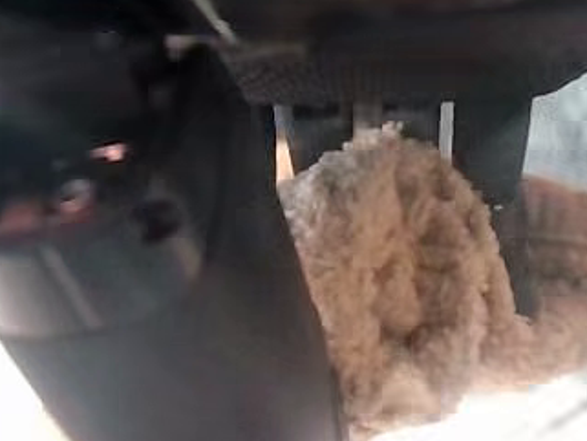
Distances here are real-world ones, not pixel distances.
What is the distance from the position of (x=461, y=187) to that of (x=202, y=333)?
63 mm

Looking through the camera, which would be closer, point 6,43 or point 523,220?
point 6,43

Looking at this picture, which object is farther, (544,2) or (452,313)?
(452,313)

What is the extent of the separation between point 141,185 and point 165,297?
14mm

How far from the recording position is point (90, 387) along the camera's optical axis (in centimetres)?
7.1

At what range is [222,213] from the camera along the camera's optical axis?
6.6 cm

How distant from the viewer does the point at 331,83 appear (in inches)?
3.07

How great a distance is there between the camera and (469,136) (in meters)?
0.11

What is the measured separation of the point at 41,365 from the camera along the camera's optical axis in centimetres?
7.1

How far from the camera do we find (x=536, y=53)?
63mm

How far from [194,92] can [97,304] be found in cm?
2.6

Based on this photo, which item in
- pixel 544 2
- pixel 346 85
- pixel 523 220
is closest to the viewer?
pixel 544 2

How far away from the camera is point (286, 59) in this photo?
68mm

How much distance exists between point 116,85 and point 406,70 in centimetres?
3.4

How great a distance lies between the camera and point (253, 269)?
2.77 inches

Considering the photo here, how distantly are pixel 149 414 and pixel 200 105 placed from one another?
0.04 m

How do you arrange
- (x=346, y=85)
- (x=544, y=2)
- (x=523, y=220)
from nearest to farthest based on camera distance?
(x=544, y=2)
(x=346, y=85)
(x=523, y=220)

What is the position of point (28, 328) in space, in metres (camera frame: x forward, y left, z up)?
(0.067, 0.031, -0.013)

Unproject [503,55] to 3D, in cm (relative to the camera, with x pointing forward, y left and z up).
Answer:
(6.4, -2.5, 1.9)

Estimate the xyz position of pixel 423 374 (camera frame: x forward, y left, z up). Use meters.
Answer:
(0.096, -0.023, -0.028)

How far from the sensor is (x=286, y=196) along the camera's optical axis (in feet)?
0.33

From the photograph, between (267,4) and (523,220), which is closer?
(267,4)
